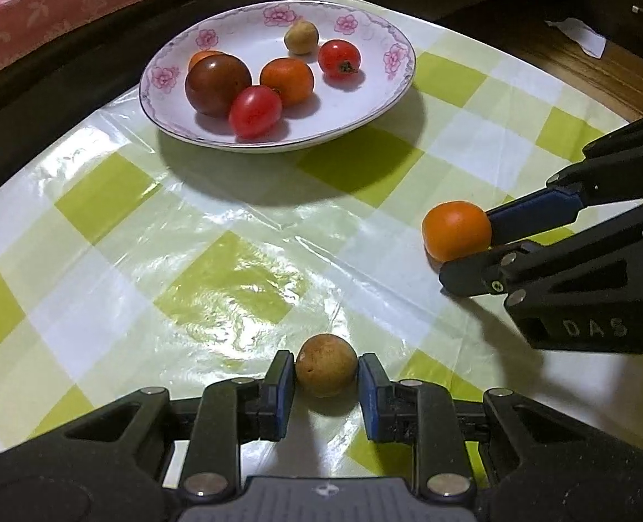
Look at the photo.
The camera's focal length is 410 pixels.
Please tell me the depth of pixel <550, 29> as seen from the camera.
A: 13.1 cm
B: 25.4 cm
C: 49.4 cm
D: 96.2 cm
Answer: D
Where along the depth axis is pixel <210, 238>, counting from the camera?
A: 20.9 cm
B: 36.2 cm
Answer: A
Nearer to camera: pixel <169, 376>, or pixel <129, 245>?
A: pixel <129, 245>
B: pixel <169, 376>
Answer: B
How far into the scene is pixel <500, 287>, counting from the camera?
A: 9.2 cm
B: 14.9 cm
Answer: B
